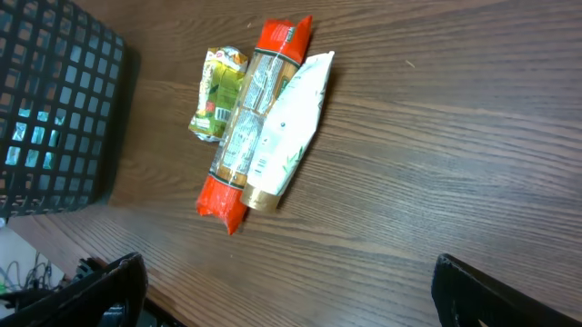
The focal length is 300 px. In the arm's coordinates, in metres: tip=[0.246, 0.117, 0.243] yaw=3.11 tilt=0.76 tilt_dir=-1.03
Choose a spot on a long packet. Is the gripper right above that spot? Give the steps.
Long packet: at (279, 50)
Spot straight below the gripper: (396, 234)
Offset right in the image ≈ -0.126 m
Offset up in the image ≈ 0.232 m
Image right, in the arm's axes = (cos(yaw), sin(yaw)) = (cos(3.11), sin(3.11)) = (-1.000, 0.032)
Image up, in the arm's axes = (-sin(yaw), cos(yaw)) = (-0.032, -1.000)
Move = offset right × image right + offset up × image up = -0.126 × (-1.000, 0.032) + 0.232 × (-0.032, -1.000) = (0.119, -0.236) m
New position = tip + move = (0.246, 0.117) + (0.119, -0.236) = (0.365, -0.119) m
Distance to move = √(0.119² + (-0.236)²) = 0.264 m
Lined up (within 0.02 m)? 0.264 ≥ 0.02, so no
